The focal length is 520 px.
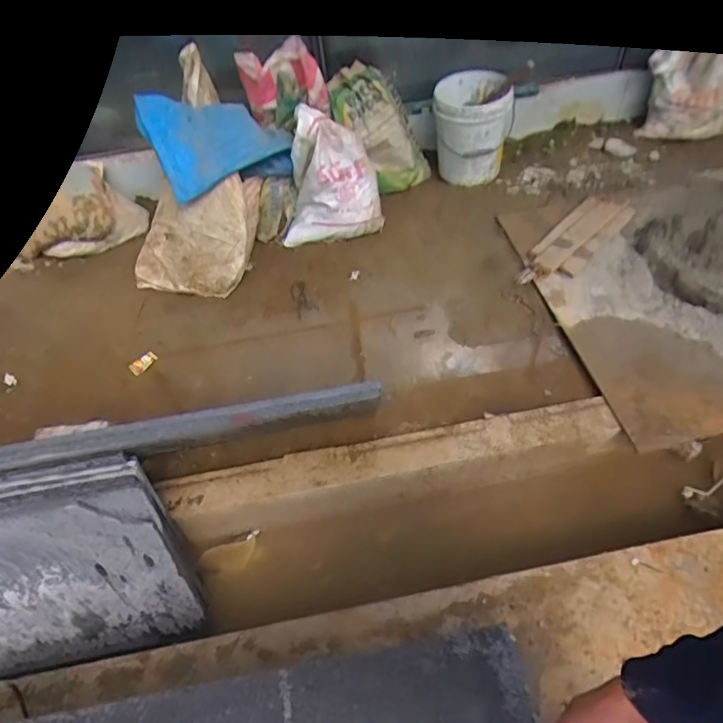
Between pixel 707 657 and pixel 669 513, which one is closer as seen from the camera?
pixel 707 657

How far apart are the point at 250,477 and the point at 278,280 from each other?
767 millimetres

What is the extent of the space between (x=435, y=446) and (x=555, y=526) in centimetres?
52.0

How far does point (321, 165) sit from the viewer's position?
174.0 cm

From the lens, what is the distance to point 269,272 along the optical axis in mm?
1904

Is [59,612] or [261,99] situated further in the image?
[261,99]

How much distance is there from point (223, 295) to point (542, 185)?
1.255 metres

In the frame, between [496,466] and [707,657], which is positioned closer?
[707,657]

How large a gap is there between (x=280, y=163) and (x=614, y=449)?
139.3cm

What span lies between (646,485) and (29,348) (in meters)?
2.066

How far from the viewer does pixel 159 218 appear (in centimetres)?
194.5

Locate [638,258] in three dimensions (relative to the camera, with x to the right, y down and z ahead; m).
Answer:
(0.941, -0.349, 1.767)

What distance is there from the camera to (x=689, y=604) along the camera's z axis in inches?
46.05

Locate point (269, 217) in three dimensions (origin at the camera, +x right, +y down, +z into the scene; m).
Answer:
(-0.340, -0.529, 1.917)

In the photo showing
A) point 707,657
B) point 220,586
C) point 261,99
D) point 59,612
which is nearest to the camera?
point 707,657

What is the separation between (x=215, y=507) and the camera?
4.497 ft

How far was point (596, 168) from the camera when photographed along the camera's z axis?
2.166 meters

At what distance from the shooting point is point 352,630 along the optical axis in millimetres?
1211

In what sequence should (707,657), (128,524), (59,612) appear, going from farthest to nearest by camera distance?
1. (59,612)
2. (128,524)
3. (707,657)

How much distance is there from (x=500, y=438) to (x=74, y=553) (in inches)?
41.67

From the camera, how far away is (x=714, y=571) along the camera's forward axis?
1229 millimetres

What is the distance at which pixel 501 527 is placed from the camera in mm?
1605

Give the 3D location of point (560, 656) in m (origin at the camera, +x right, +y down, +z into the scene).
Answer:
(0.439, 0.651, 1.149)
